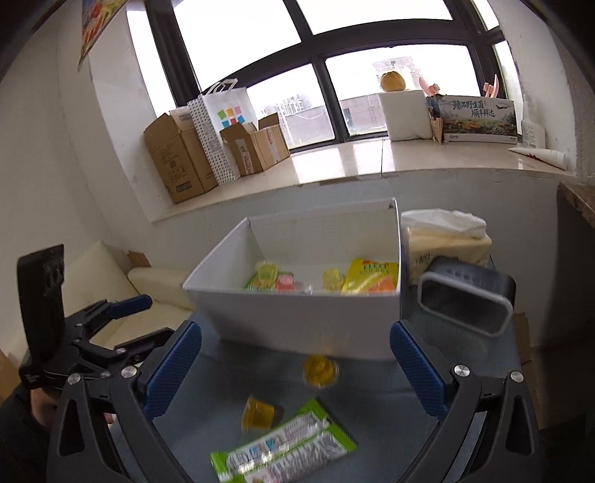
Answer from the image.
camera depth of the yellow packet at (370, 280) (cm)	33
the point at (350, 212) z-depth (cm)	36
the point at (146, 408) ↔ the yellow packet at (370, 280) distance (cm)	32
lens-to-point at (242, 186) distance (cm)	70
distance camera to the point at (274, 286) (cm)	40
